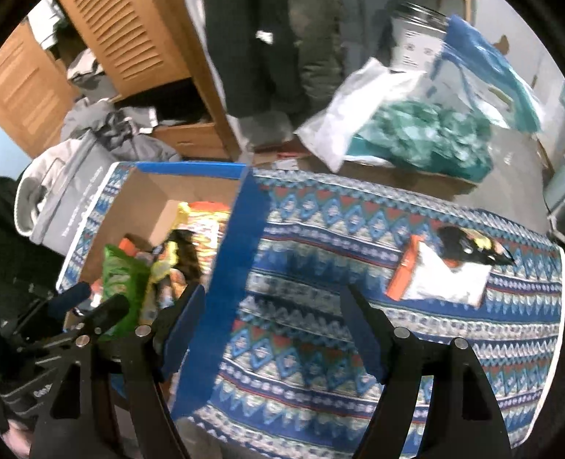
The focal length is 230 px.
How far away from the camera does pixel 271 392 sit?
22.5 centimetres

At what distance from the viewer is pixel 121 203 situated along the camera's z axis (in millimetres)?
303

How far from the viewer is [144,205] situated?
0.35 meters

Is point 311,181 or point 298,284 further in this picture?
point 311,181

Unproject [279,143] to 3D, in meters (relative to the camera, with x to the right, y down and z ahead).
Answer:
(-0.010, -0.317, 0.789)

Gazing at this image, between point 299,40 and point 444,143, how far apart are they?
32.8 cm

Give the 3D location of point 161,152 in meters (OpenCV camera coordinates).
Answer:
(-0.516, -0.331, 0.830)

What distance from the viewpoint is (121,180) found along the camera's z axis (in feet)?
1.50

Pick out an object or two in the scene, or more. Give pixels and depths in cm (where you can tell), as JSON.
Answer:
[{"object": "black-and-yellow packet", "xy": [472, 244]}, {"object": "patterned tablecloth", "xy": [318, 219], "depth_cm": 30.9}, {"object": "orange-and-white packet", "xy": [439, 277], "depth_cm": 21.9}]

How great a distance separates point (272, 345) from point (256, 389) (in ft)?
0.21

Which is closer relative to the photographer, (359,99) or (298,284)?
(298,284)

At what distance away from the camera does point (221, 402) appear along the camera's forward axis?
227 millimetres

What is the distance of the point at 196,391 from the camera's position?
0.638 ft

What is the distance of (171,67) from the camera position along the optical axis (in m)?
0.49

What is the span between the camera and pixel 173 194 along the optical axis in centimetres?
38.4

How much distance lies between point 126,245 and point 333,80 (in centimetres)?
48.2

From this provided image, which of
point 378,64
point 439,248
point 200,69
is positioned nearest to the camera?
point 439,248

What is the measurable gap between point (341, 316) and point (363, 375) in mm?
87
